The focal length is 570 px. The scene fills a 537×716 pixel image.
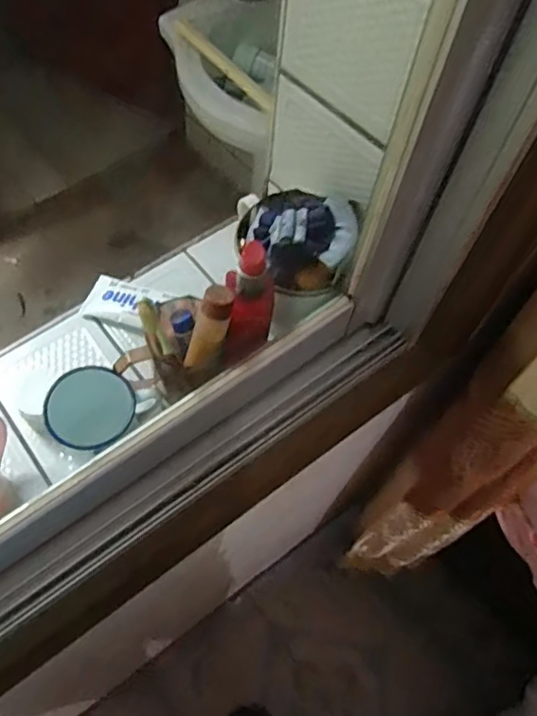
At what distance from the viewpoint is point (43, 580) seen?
48.4 centimetres

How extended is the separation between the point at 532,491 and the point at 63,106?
1.899 metres

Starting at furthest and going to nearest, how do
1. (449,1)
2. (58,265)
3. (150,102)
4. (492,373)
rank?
(150,102)
(58,265)
(492,373)
(449,1)

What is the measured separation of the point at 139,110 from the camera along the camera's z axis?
2129mm

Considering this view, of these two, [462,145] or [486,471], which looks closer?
[462,145]

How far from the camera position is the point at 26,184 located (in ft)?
6.535

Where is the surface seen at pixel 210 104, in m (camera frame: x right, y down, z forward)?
(-0.134, -0.548, 1.275)

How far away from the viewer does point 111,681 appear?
1.083 m

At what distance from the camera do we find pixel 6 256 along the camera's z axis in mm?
1897

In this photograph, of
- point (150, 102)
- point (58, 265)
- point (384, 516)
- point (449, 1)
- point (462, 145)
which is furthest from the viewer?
point (150, 102)

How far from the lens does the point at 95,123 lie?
2080mm

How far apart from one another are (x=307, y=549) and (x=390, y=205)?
1126mm

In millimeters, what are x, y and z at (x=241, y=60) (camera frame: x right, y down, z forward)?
(-66, -624, 1250)

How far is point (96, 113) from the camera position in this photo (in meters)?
2.071

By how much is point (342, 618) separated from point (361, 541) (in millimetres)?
343

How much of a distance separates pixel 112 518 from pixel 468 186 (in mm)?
420

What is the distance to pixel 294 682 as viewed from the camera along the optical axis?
1.341 m

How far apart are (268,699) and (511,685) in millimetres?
537

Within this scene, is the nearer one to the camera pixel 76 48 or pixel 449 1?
pixel 449 1

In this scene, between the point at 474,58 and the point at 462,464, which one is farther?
the point at 462,464

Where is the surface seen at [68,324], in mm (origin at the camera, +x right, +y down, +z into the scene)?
(-234, -38, 641)

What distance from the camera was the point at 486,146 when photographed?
0.451 metres

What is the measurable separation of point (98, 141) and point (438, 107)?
1.954m
